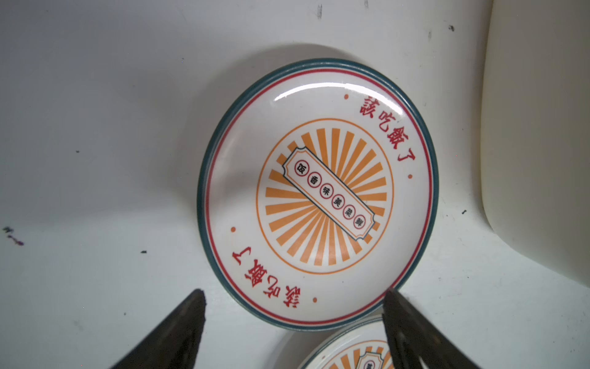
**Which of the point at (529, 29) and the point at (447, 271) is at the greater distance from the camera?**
point at (447, 271)

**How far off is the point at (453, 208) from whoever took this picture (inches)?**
7.7

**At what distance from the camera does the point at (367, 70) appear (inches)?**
5.6

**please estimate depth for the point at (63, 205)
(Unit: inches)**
4.9

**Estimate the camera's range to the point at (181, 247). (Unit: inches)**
5.6

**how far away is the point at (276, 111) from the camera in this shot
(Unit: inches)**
5.7

